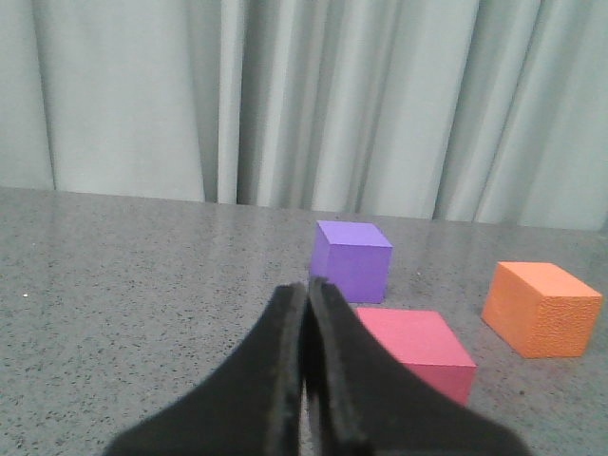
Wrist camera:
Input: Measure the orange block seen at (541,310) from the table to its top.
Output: Around 6.1 centimetres.
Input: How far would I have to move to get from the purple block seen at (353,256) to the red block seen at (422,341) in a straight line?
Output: Around 14.7 centimetres.
